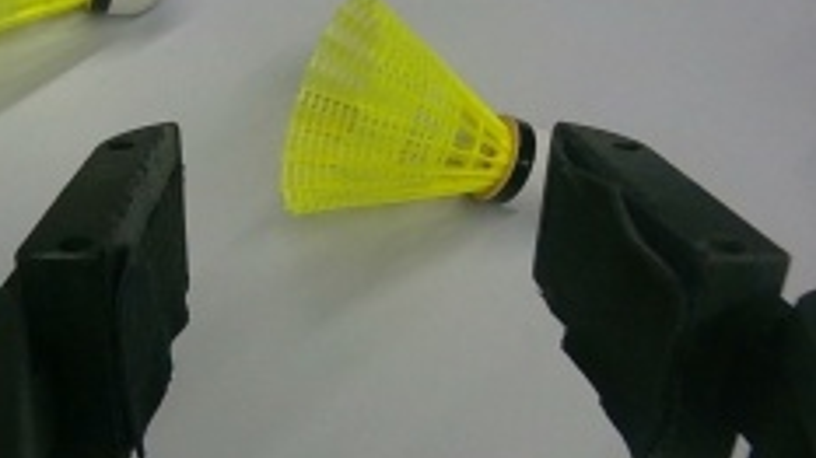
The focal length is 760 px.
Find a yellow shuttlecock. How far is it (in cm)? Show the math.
Position in the image: (397, 138)
Opposite edges: (400, 24), (410, 198)
Span in pixels = sqrt((410 - 400)**2 + (198 - 24)**2) = 174 px
Actual span ~ 4.9 cm
Depth = focal length * actual span / span in pixels = 760 * 4.9 / 174 = 21.4 cm
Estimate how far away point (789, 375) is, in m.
0.07
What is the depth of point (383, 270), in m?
0.23
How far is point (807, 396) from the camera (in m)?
0.07
